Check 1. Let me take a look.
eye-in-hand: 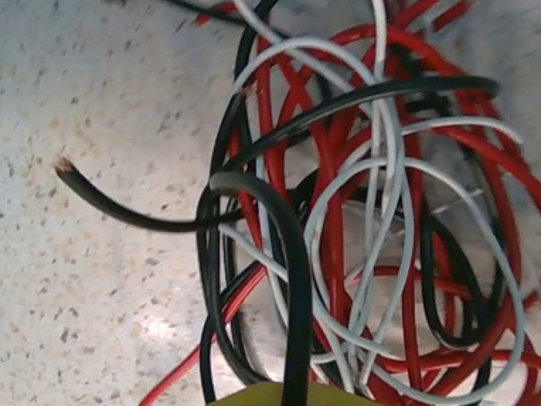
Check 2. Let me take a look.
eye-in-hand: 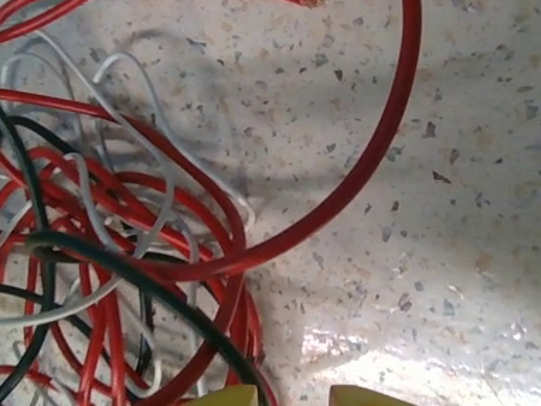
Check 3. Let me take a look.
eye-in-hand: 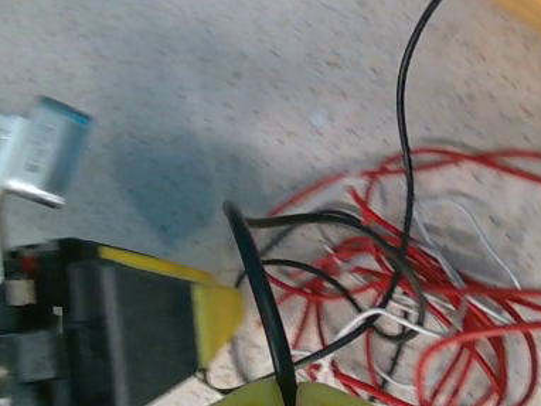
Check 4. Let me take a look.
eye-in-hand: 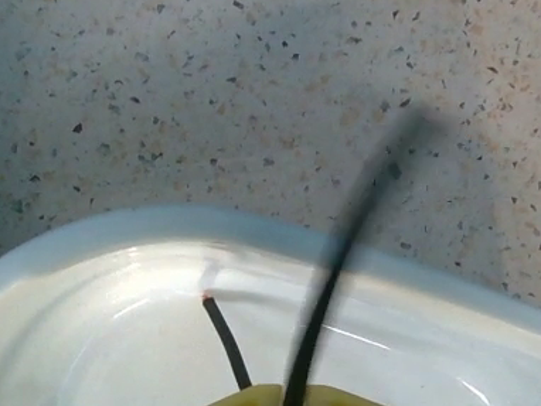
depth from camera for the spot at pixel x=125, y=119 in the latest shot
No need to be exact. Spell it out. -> Sixteen centimetres.
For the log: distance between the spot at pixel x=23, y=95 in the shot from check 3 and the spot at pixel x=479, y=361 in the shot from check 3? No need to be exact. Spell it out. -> Thirty-seven centimetres.
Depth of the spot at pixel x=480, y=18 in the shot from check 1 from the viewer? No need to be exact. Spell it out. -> Sixteen centimetres.
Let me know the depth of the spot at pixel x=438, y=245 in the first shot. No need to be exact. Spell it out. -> Sixteen centimetres.
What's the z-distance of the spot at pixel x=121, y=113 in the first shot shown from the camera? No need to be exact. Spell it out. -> Twenty centimetres.
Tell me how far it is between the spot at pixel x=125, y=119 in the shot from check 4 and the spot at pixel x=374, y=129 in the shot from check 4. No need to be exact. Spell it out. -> Seven centimetres.
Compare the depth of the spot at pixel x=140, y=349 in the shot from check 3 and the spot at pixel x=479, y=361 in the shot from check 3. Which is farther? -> The spot at pixel x=479, y=361 in the shot from check 3.
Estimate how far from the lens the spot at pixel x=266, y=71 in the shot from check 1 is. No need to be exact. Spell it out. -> Seventeen centimetres.
